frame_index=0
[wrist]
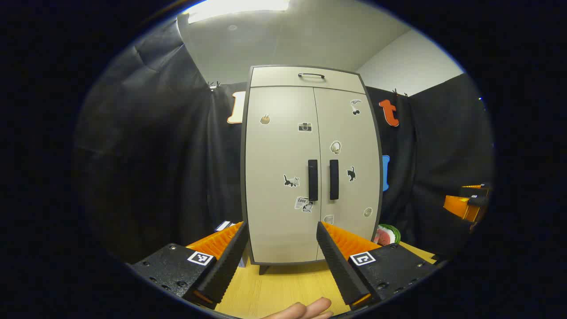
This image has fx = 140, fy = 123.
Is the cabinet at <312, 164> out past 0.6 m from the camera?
No.
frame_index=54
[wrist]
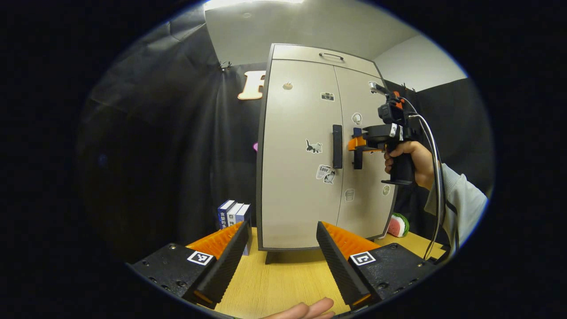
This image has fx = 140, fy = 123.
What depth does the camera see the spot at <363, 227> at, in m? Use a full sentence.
The distance from the camera to the spot at <363, 227> comes out to 0.414 m.
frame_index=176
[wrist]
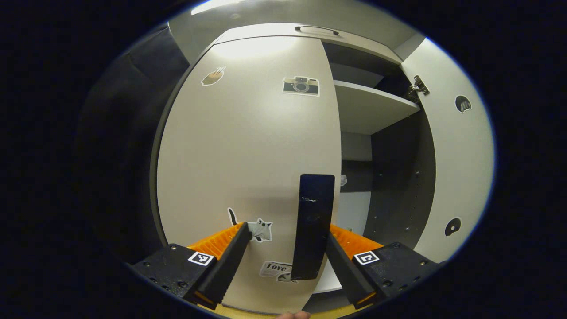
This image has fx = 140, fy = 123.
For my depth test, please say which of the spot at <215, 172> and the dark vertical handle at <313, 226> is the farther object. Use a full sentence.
Measured from the camera, the farther of the spot at <215, 172> and the dark vertical handle at <313, 226> is the spot at <215, 172>.
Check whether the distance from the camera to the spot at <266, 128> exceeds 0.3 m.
No.
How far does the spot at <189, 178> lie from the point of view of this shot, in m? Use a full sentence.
The camera sees the spot at <189, 178> at a depth of 0.143 m.
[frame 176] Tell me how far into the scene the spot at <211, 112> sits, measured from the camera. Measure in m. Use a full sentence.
Along the camera's viewing axis, the spot at <211, 112> is 0.153 m out.
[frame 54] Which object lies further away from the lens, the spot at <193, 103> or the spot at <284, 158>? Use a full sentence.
Between the spot at <284, 158> and the spot at <193, 103>, the one that lies farther from the camera is the spot at <193, 103>.
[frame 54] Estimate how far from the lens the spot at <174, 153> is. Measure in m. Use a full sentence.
The estimated depth of the spot at <174, 153> from the camera is 0.468 m.
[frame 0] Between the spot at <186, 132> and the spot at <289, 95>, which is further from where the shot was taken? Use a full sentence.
For the spot at <289, 95> versus the spot at <186, 132>, the deeper object is the spot at <186, 132>.
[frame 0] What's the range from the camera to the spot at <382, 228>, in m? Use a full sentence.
Judging by eye, the spot at <382, 228> is 0.620 m from the camera.
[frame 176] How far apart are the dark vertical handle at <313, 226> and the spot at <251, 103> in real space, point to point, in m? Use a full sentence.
The dark vertical handle at <313, 226> and the spot at <251, 103> are 0.162 m apart.
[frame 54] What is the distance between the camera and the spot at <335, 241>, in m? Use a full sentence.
Relative to the camera, the spot at <335, 241> sits at a depth of 0.098 m.
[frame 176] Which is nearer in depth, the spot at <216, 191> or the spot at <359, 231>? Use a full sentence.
The spot at <216, 191> and the spot at <359, 231> differ in depth, and the closer of them is the spot at <216, 191>.
